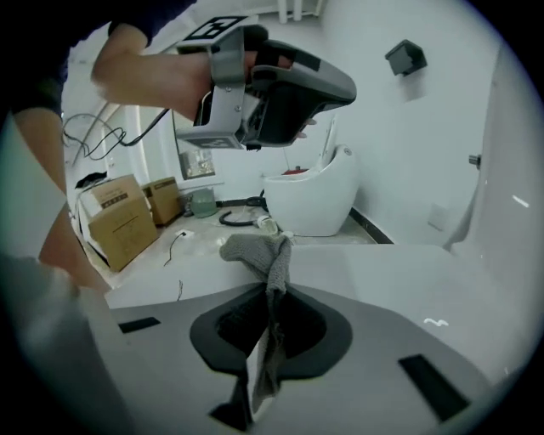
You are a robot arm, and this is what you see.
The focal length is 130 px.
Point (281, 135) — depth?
13.2 cm.

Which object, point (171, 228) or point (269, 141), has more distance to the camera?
Point (171, 228).

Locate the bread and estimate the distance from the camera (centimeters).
No bread in view.

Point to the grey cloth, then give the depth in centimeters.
(265, 252), 10.7 cm

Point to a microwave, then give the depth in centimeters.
Microwave not visible.

